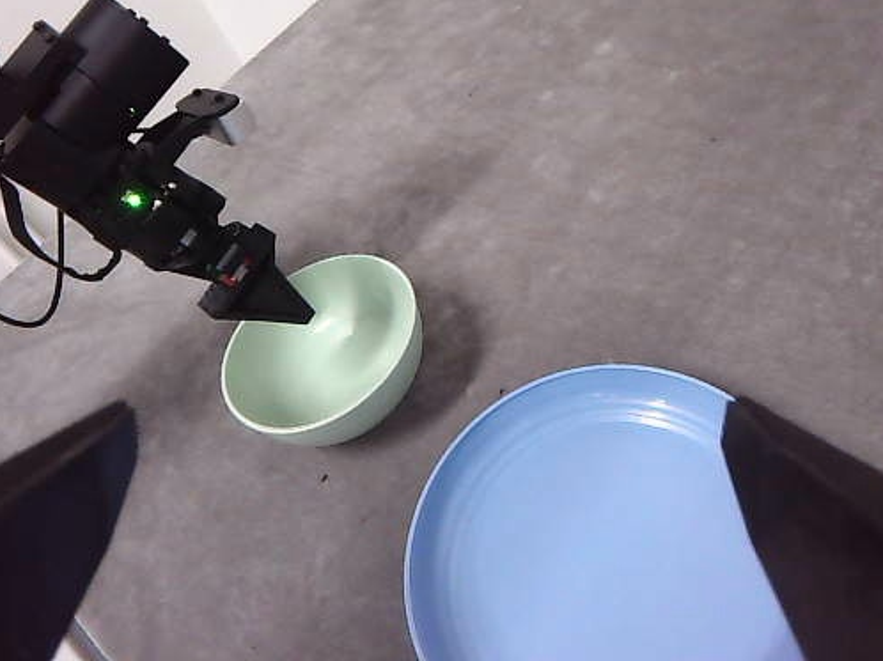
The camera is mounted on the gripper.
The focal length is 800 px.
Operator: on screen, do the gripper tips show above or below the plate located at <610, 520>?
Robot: The gripper tips appear above the plate located at <610, 520> in the photo.
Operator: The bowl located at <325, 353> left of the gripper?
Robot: yep
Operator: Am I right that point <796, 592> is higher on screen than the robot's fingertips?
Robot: Nope.
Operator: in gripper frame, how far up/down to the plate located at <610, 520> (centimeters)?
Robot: It's 21.0 centimeters down.
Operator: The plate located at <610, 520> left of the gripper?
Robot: nope
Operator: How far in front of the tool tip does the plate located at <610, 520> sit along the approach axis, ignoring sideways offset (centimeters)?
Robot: I'd say 22.1 centimeters.
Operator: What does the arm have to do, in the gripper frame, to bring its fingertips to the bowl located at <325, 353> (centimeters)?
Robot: It's 7.2 centimeters left, 20.8 centimeters down and 38.5 centimeters forward.
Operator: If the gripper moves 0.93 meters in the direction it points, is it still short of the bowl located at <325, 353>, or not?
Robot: nope
